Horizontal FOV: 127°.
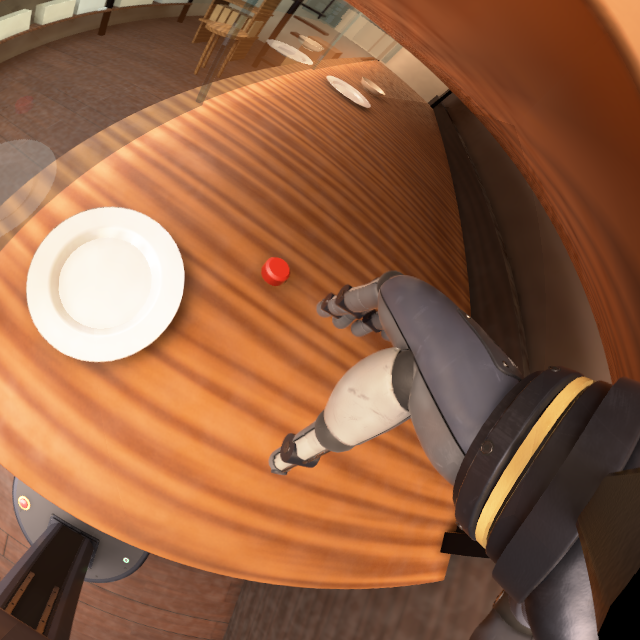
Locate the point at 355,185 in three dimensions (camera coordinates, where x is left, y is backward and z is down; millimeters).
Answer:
(-97, -726, -368)

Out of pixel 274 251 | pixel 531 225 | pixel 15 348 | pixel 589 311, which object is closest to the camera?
pixel 15 348

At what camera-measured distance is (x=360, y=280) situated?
58.2 cm

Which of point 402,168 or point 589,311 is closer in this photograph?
point 589,311

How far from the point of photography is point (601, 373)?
0.438 meters

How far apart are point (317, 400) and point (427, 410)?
359mm

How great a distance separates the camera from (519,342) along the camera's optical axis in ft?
2.127

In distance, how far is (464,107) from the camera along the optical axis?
2.155 metres

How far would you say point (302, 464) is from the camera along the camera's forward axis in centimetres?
14.0

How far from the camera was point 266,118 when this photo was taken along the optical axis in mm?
624

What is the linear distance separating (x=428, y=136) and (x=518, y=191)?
3.301 ft

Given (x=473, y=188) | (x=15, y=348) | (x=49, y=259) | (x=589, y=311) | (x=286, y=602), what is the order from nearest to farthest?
(x=15, y=348), (x=49, y=259), (x=589, y=311), (x=286, y=602), (x=473, y=188)

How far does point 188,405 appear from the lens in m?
0.315

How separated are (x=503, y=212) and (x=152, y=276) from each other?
131.8 centimetres

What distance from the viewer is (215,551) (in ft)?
0.839

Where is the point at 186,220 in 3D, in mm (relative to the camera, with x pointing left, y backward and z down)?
(209, -399, -156)

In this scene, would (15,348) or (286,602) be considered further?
(286,602)

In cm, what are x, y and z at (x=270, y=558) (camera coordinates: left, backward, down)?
(6.6, -28.6, 31.7)

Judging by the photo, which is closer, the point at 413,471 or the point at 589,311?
the point at 413,471

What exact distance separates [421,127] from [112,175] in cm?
209.3

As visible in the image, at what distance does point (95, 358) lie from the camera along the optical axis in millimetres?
250

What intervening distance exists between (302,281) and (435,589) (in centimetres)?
74.8

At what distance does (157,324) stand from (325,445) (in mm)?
279
